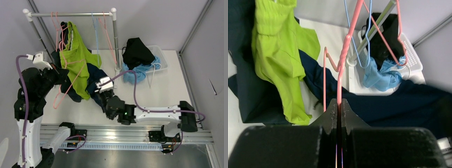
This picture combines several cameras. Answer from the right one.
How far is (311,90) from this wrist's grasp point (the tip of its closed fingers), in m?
0.400

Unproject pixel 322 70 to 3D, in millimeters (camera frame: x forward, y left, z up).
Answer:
(562, 78, 59)

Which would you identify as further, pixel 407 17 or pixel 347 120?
pixel 407 17

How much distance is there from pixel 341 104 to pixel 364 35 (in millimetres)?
603

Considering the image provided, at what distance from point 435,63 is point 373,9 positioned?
55.8cm

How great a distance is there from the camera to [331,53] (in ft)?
2.203

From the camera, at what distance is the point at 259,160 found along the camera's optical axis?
0.029 meters

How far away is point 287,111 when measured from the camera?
35.1cm

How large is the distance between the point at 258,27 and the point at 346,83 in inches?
18.48

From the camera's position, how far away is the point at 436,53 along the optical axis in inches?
34.99

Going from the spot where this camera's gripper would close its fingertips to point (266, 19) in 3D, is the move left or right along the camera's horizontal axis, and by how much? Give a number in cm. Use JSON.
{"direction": "left", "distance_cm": 10.6}

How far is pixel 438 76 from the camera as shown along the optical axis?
87.4 cm

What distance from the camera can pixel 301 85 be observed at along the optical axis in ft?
1.791

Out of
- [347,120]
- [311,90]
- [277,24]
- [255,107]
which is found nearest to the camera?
[347,120]

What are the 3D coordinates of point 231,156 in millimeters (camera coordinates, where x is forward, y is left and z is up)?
(29, 24, -16)

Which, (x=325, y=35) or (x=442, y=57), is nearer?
(x=325, y=35)

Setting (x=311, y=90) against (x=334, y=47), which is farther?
(x=334, y=47)

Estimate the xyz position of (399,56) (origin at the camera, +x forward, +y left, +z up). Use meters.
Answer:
(0.631, -0.270, 0.132)

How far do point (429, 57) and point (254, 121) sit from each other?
1.056m

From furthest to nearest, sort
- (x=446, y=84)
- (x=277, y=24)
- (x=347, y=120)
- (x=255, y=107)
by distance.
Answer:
(x=446, y=84) > (x=255, y=107) > (x=277, y=24) > (x=347, y=120)

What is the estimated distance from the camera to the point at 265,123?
41.3cm

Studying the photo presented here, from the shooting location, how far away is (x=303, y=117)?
449 millimetres

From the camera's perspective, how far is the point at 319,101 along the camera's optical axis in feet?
1.777

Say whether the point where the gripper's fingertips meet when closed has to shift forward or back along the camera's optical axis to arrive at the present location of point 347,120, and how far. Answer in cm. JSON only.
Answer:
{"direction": "back", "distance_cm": 6.3}

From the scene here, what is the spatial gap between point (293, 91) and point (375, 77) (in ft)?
1.114

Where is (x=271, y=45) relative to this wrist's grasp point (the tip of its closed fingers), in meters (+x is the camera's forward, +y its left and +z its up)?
(0.069, 0.111, 0.082)

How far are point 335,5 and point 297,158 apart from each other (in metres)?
0.735
